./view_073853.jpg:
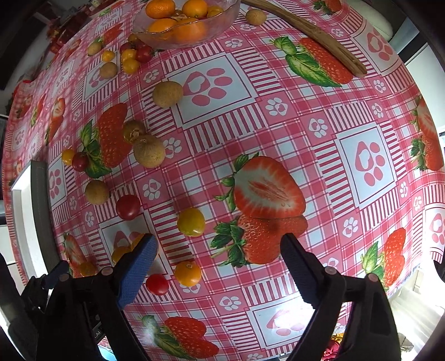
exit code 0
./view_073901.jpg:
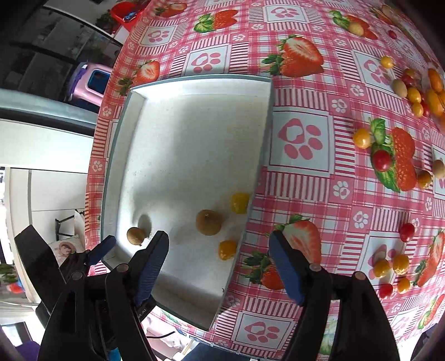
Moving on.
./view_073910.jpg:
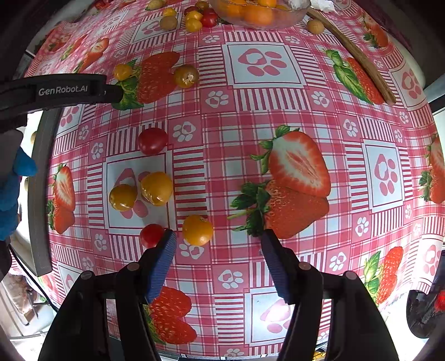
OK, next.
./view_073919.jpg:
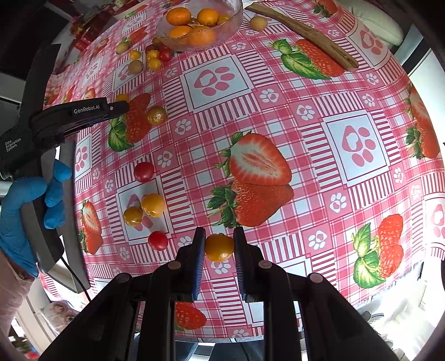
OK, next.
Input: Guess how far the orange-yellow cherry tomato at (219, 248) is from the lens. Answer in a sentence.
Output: That's 11.2 cm.
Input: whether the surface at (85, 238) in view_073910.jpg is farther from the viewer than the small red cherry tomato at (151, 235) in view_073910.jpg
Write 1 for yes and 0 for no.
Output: 1
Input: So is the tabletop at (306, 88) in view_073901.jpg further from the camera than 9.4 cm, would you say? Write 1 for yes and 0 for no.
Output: 1
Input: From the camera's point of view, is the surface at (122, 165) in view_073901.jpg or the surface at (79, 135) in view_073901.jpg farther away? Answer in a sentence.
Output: The surface at (79, 135) in view_073901.jpg sits farther back.
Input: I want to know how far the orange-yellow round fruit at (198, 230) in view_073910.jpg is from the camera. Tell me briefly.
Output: Estimated at 11.2 cm.
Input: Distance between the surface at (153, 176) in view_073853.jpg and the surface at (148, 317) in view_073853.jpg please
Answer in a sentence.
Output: The distance is about 19.9 cm.
